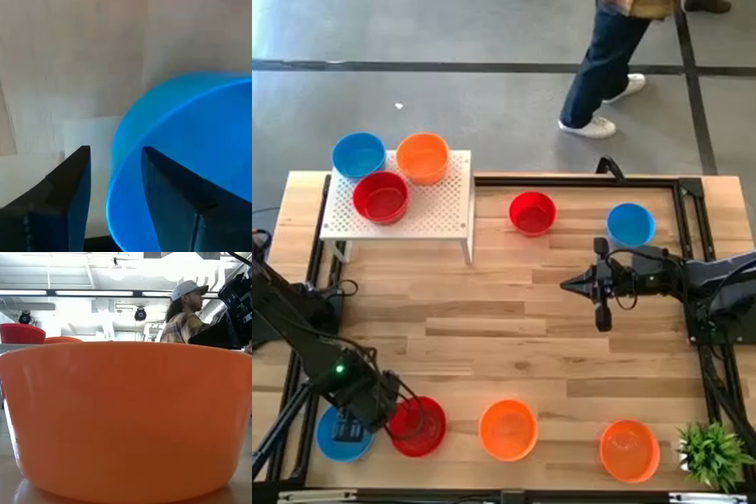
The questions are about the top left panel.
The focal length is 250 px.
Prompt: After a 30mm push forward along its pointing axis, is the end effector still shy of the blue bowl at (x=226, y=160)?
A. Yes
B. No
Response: A

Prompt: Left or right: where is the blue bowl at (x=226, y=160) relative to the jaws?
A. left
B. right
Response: B

